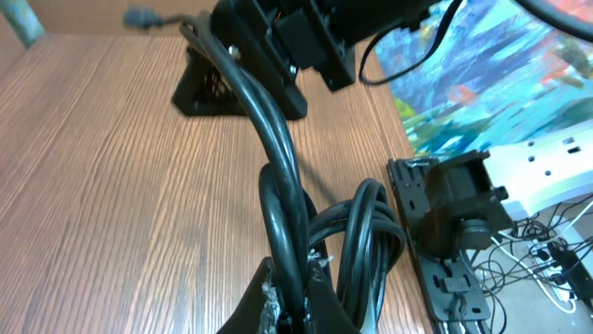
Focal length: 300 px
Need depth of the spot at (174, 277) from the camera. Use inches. Approximately 15.2 inches
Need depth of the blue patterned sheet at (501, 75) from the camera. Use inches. Approximately 34.9 inches
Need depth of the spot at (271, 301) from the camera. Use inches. Approximately 2.8 inches
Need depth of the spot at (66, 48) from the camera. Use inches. Approximately 26.6 inches
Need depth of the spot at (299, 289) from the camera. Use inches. Approximately 3.3 inches
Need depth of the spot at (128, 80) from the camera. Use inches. Approximately 24.4 inches
